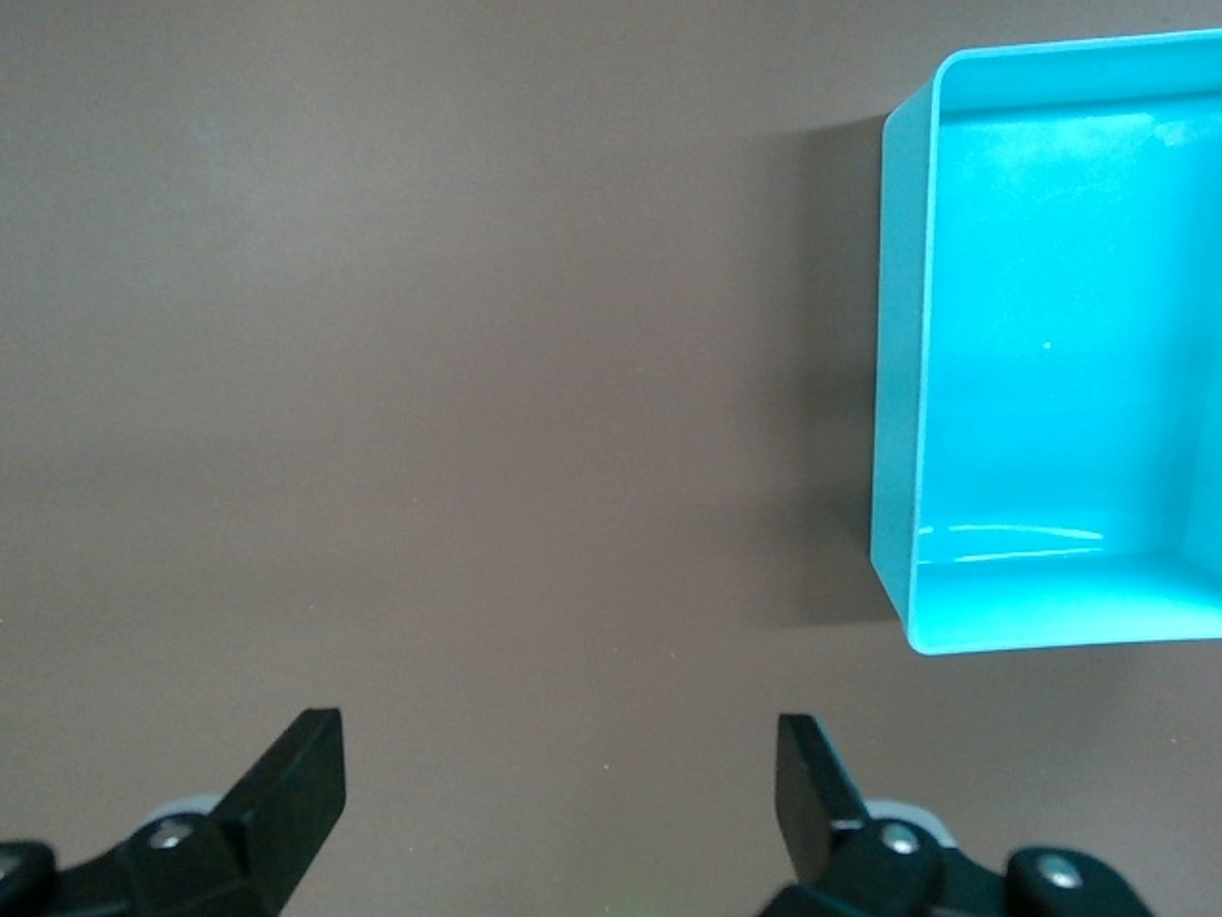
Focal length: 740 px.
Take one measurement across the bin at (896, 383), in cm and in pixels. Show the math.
Physical size: about 32.0 cm
Edge pixels: (1046, 44), (1046, 646)
Size in pixels = 646 - 44 = 602 px
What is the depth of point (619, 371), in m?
0.49
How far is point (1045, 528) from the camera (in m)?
0.51
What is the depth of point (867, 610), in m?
0.54
